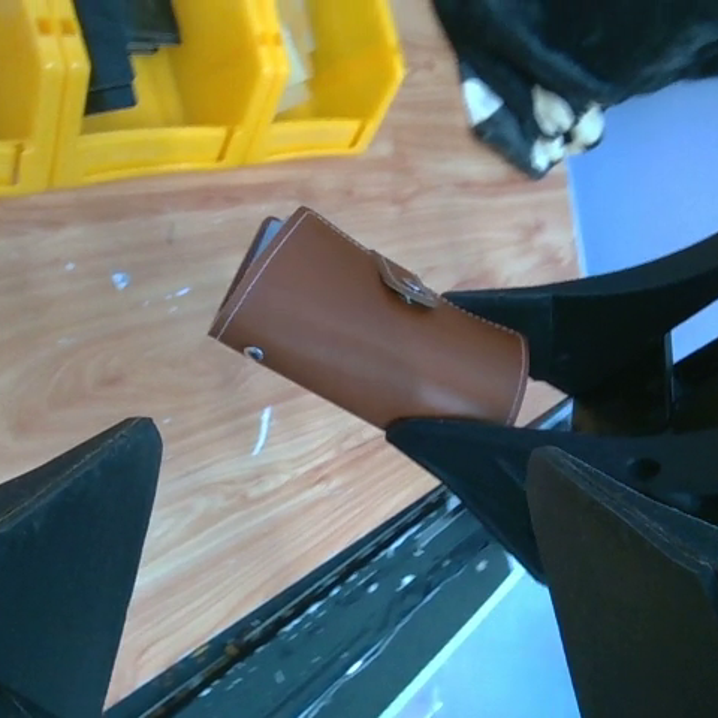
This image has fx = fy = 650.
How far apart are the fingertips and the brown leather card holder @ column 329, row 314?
2.8 inches
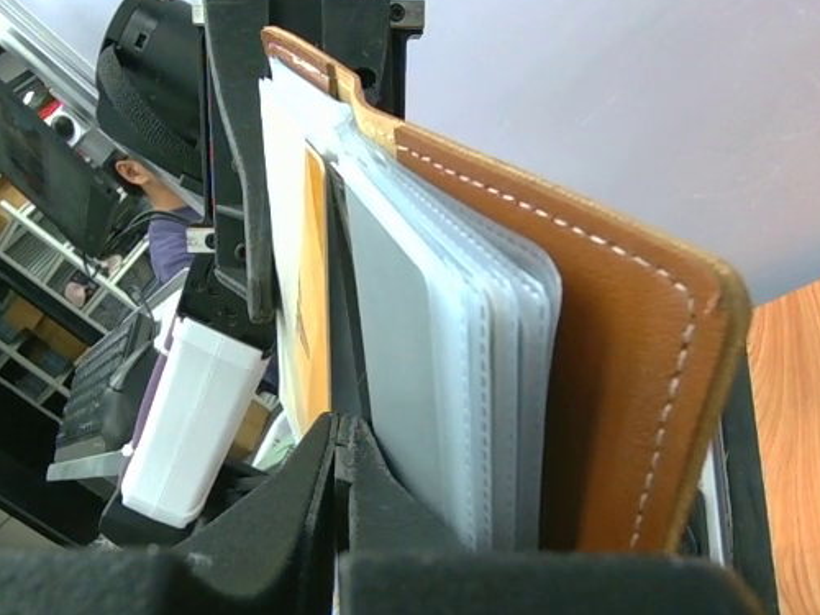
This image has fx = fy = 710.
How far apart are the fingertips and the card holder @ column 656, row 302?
3.5 inches
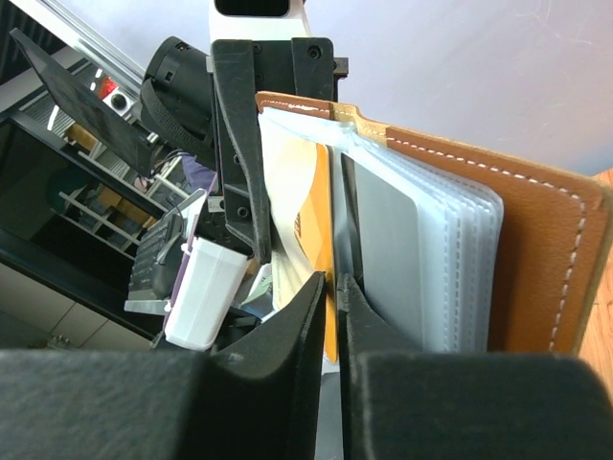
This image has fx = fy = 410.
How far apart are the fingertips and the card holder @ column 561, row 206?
3.6 inches
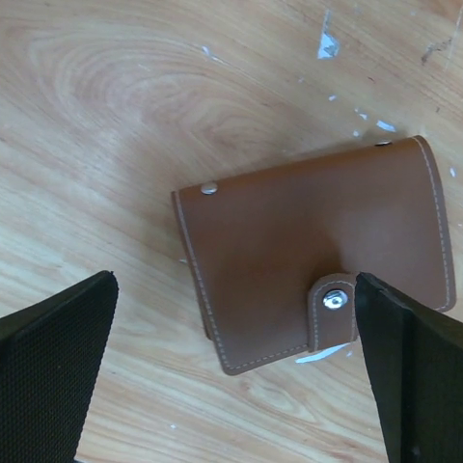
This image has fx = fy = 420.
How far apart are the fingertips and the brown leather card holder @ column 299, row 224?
1.4 inches
